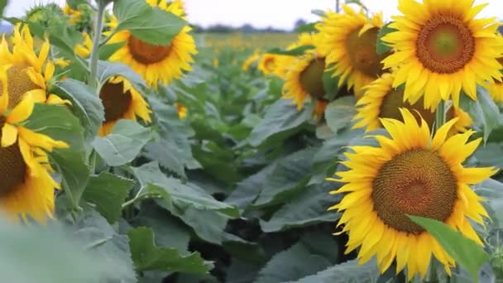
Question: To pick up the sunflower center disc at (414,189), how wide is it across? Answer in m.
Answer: 0.13

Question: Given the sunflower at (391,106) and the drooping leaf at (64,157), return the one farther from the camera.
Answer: sunflower

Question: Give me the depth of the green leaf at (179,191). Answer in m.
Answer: 1.89

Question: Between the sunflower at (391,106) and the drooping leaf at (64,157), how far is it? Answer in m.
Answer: 0.77

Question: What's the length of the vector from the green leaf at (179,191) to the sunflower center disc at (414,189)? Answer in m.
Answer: 0.53

